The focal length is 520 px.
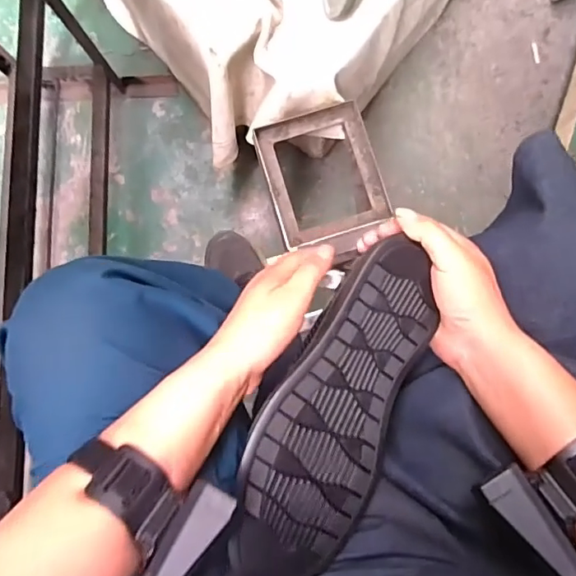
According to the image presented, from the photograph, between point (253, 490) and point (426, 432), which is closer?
point (253, 490)

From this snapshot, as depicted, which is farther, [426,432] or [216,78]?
[216,78]

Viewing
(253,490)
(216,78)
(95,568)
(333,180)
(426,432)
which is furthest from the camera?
(333,180)

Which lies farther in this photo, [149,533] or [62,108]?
[62,108]

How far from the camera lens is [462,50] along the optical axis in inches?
45.93

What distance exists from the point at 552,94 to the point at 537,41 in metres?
0.14

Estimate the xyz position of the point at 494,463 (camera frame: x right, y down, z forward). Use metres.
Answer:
(0.156, 0.129, 0.406)

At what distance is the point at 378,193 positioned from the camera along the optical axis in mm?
869

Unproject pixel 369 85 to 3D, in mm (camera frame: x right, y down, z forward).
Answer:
(160, -401, 980)

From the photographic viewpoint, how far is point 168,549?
32.5 cm

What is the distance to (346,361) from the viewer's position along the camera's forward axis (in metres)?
0.40

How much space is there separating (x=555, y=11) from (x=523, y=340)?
1.16 m

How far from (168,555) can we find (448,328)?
0.798ft

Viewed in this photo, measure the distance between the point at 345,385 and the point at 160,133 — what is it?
954mm

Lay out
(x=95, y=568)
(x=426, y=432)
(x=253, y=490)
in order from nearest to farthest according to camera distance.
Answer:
1. (x=95, y=568)
2. (x=253, y=490)
3. (x=426, y=432)

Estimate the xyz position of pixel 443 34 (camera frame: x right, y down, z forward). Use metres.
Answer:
(0.373, -0.607, 1.168)

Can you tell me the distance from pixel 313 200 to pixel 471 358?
799 millimetres

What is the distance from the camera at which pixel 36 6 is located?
77.8 centimetres

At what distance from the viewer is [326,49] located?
81.6 cm

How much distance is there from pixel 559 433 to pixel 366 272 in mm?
167

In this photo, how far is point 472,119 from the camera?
3.740 feet

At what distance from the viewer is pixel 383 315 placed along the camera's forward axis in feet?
1.32

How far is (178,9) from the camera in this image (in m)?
0.83
